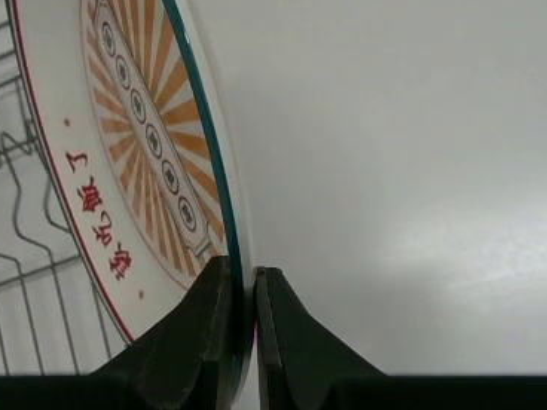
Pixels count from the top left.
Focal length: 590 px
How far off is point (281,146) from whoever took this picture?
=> 45.6 cm
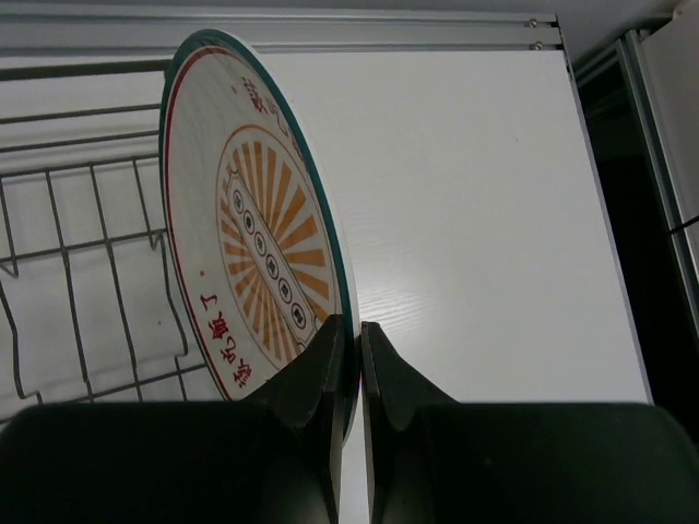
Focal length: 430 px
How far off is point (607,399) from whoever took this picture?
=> 45.1 cm
